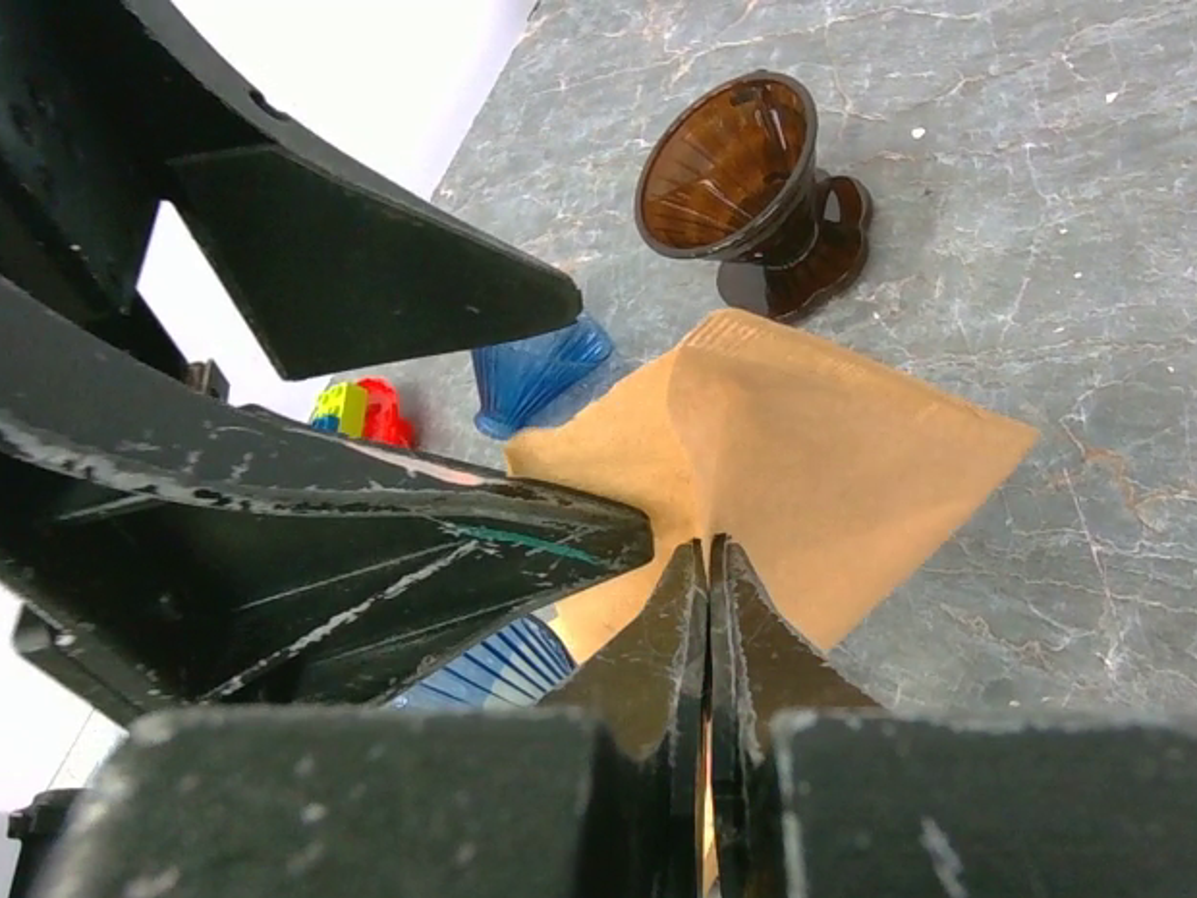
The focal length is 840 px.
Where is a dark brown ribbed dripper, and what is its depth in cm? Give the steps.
Location: (750, 182)
Opposite edges: (691, 107), (812, 309)
Size in pixels = sqrt((812 - 691)^2 + (309 - 107)^2) = 235 px
Actual size: about 12.3 cm
Distance = focal length * actual size / size in pixels = 840 * 12.3 / 235 = 44.0 cm
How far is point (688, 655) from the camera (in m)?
0.094
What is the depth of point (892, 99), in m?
0.472
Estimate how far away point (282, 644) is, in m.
0.140
